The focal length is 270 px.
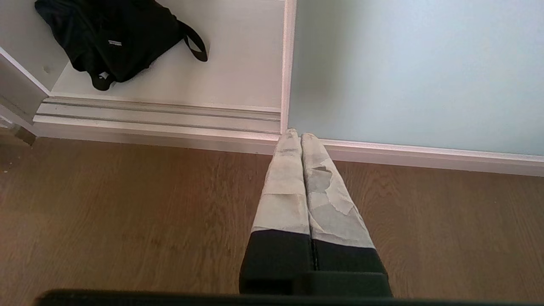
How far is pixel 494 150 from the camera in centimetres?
68.6

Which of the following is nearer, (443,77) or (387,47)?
(387,47)

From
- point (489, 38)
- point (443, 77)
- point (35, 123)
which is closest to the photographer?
point (489, 38)

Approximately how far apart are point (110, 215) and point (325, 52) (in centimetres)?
64.7

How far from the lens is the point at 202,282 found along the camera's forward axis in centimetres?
62.8

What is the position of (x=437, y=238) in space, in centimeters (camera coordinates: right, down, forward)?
(41.9, 21.6, 68.9)

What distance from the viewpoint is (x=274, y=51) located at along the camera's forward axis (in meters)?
0.840

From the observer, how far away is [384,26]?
0.405 m

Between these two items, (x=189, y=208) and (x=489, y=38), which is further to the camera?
(x=189, y=208)

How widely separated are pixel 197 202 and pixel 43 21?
0.644m

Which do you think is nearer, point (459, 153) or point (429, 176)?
point (459, 153)

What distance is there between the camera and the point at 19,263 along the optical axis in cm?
63.8

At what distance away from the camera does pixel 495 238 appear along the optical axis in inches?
27.29

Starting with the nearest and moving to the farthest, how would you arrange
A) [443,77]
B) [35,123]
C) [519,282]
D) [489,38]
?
[489,38] → [443,77] → [519,282] → [35,123]

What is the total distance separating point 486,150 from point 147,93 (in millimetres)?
926

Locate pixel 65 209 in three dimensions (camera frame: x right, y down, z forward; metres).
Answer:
(-0.537, 0.145, 0.697)

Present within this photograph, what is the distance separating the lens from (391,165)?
76.7 centimetres

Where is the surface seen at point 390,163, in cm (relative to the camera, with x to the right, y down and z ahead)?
(33.0, 2.9, 76.5)

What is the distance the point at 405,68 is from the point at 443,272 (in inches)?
19.98

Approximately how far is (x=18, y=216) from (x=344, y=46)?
0.870m

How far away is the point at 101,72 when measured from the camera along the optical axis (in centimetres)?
73.5

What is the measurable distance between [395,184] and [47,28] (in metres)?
1.050

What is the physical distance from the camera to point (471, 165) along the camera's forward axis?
0.741 m
